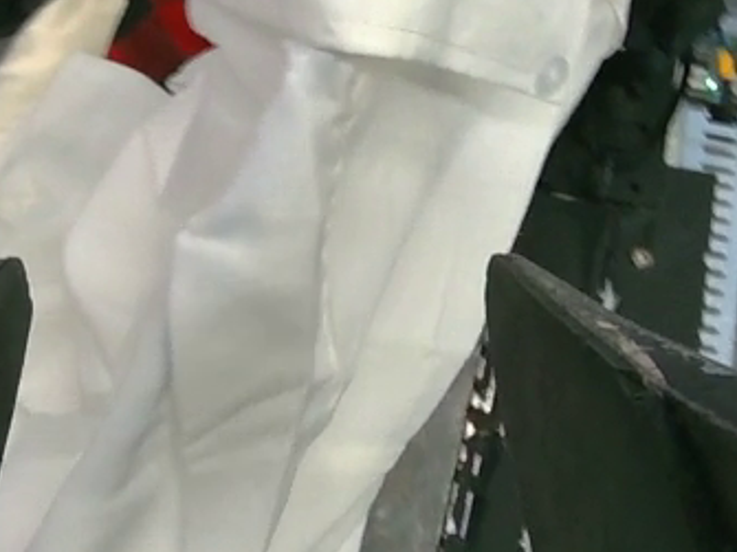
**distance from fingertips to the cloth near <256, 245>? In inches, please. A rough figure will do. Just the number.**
1

